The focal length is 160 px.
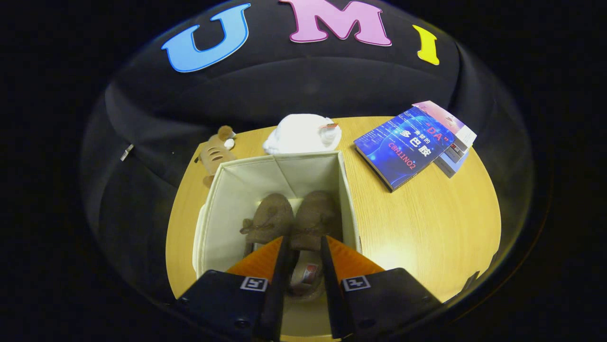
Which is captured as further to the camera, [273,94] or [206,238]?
[273,94]

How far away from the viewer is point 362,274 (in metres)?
0.072

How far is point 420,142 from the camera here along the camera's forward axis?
1.014ft

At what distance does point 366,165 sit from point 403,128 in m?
0.160

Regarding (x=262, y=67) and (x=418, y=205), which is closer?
(x=418, y=205)

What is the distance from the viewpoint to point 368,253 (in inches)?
10.38

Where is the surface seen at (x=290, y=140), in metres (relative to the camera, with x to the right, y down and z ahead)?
(-0.035, -0.090, 0.321)

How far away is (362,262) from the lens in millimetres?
86

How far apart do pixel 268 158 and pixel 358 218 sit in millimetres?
235

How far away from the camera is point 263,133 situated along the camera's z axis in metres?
0.558

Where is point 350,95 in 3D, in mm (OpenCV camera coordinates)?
(163, -356, 502)

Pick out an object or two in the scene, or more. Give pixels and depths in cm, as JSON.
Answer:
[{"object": "open cream fabric storage box", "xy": [227, 199], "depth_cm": 23.0}, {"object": "round wooden table", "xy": [427, 228], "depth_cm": 25.9}, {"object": "blue book", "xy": [403, 149], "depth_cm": 32.5}, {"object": "brown plush toy", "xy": [216, 152], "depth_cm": 46.5}]

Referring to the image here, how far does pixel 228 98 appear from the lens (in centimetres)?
45.0

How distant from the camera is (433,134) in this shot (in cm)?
30.0

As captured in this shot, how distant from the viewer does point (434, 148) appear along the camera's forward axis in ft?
0.944

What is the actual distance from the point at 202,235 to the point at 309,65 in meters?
0.573

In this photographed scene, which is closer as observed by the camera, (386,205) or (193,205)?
(386,205)

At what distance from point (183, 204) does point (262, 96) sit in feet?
1.773
